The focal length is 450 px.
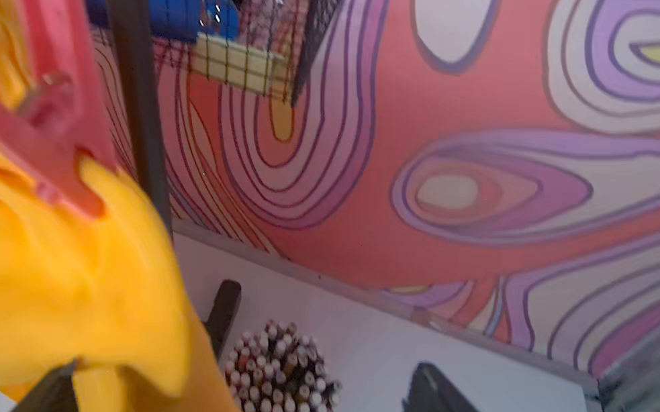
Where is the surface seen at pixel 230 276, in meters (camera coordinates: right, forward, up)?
(-0.138, 0.612, -0.086)

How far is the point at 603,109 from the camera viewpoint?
0.432 m

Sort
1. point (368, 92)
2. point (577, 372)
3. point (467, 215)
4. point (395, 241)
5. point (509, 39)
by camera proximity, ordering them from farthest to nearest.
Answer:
1. point (577, 372)
2. point (395, 241)
3. point (467, 215)
4. point (368, 92)
5. point (509, 39)

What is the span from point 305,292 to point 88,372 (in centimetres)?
52.2

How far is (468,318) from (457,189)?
0.652 ft

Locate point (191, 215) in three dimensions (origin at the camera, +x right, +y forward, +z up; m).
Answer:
(-0.212, 0.662, -0.013)

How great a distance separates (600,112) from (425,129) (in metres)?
0.143

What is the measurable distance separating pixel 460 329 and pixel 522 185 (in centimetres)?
22.3

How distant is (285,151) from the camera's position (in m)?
0.544

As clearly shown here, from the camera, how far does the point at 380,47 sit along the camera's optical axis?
43.5cm

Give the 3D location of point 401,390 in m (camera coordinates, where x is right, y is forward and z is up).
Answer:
(0.073, 0.572, -0.190)

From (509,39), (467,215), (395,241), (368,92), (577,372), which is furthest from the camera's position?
(577,372)

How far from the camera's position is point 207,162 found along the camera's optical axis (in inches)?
22.97

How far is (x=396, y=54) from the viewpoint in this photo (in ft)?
1.428

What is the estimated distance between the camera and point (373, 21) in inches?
16.43

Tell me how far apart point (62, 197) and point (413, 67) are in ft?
1.313

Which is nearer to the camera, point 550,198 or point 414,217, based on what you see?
point 550,198

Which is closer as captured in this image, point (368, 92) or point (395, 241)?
point (368, 92)

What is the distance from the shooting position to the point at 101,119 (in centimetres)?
8.3

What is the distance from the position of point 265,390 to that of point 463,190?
0.295 m

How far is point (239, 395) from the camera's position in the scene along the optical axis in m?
0.338

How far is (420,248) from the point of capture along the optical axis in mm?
591

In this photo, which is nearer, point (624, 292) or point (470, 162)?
point (470, 162)
